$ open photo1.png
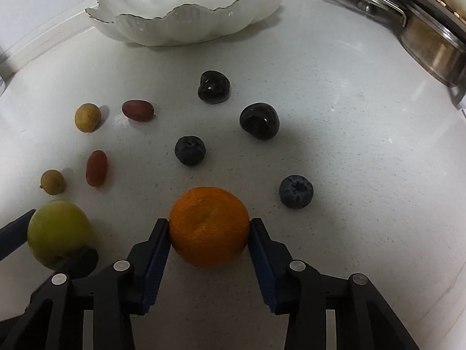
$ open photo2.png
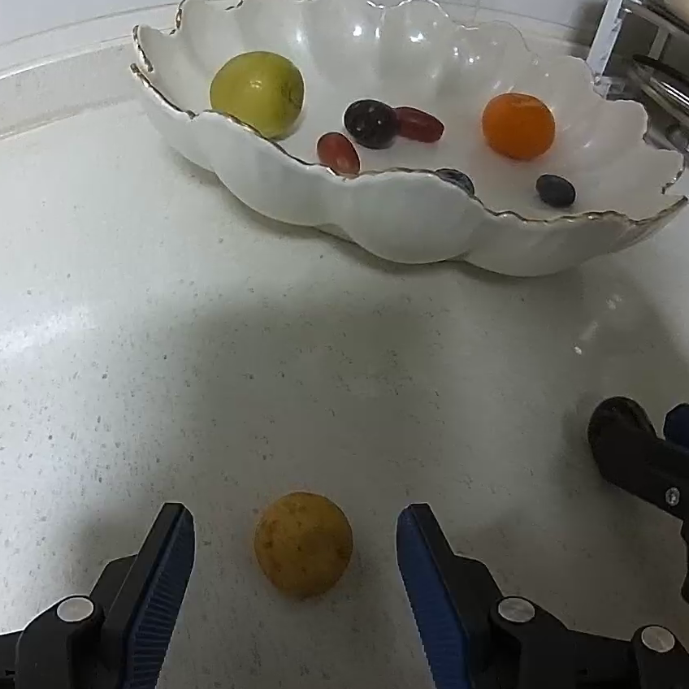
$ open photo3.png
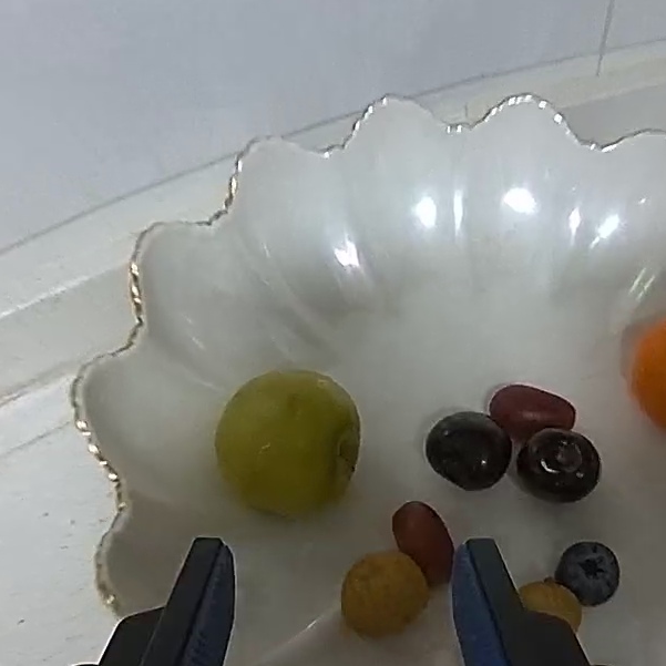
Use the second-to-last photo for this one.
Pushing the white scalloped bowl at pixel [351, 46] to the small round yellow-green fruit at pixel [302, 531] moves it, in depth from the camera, closer
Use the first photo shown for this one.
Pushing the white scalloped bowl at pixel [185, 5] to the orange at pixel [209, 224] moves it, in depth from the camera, closer
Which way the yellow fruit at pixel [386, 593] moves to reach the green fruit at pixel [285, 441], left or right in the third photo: left.
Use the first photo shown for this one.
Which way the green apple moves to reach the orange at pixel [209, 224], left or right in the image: right.
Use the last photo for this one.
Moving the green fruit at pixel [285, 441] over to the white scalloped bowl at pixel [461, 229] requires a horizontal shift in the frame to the right.
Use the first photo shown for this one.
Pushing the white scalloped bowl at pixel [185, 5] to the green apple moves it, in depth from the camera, closer
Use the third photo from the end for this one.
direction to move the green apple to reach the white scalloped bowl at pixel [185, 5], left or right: right
